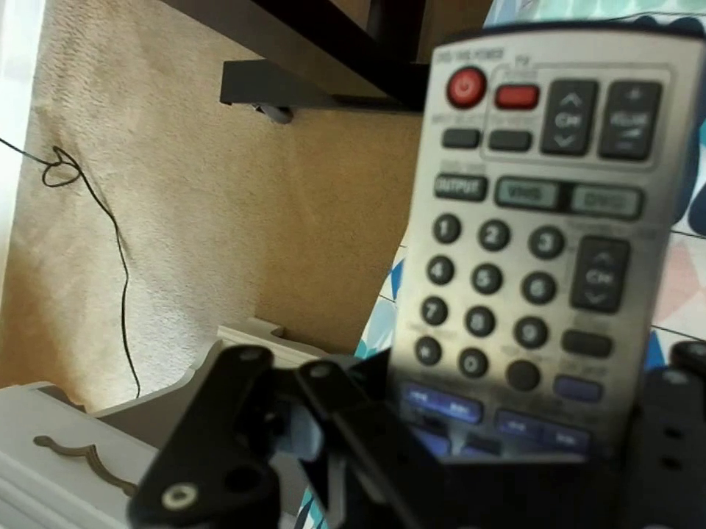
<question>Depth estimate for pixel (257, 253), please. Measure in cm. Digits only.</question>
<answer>111</answer>
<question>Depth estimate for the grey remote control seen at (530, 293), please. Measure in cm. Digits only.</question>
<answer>10</answer>
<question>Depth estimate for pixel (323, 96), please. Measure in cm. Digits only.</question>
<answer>93</answer>
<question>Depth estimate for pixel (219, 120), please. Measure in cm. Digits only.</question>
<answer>114</answer>
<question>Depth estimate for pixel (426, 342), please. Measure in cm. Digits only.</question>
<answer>11</answer>
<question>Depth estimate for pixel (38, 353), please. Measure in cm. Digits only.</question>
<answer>140</answer>
